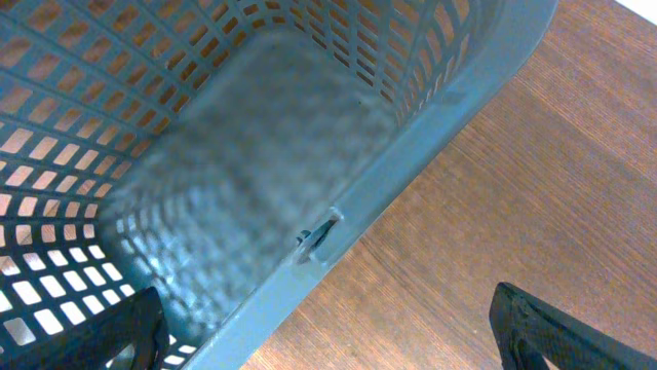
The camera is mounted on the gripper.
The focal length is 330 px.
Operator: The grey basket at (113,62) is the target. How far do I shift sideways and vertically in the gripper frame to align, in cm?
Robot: Shift 19.1 centimeters left and 4.2 centimeters up.
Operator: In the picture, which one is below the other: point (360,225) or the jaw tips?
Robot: The jaw tips appear below point (360,225) in the picture.
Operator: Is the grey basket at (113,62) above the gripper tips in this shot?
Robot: Yes.
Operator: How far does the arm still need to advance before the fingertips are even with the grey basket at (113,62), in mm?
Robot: Estimated 238 millimeters.
